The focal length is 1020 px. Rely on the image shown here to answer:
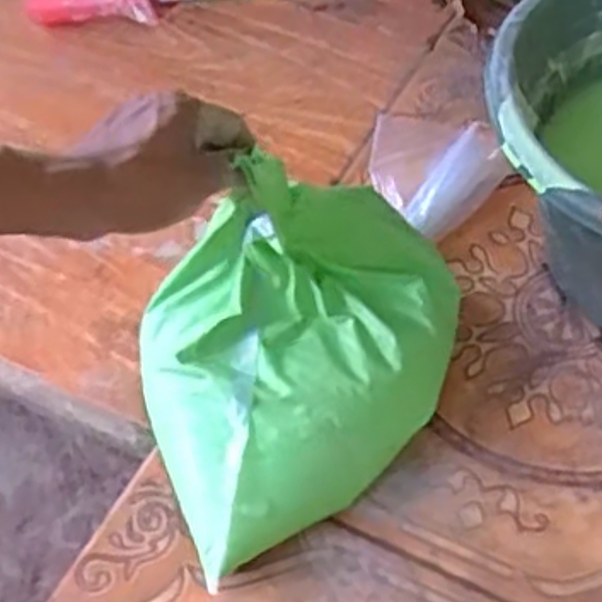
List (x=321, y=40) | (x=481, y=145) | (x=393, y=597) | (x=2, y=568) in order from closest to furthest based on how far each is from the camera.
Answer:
(x=393, y=597) → (x=2, y=568) → (x=481, y=145) → (x=321, y=40)

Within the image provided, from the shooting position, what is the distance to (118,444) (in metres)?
0.68

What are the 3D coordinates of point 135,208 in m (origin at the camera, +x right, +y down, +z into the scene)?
(-0.079, -0.044, 0.499)

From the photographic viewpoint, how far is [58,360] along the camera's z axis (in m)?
0.72

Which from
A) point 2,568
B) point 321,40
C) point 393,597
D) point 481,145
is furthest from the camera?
point 321,40

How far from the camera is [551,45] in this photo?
64.2 centimetres

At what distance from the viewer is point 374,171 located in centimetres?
77.0

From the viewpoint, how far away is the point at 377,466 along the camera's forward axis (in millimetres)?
617

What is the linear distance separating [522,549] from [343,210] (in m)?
0.23

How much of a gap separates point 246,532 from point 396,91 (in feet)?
1.28

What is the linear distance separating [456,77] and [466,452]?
12.70 inches

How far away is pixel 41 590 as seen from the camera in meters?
0.64

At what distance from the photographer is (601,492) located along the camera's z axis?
1.987 ft

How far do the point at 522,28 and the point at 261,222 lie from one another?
0.20 meters

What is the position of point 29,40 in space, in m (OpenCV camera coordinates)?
(-0.236, -0.229, 0.922)

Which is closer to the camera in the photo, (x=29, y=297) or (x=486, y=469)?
(x=486, y=469)

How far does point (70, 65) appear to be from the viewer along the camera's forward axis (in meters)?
0.90

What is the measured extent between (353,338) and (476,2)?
14.66 inches

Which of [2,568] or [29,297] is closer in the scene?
[2,568]

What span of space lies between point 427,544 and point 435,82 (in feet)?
1.26

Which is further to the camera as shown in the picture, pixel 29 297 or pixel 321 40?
pixel 321 40

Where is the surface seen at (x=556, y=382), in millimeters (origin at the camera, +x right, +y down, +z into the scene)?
(166, 53, 651)

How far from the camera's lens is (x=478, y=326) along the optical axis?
2.250 feet
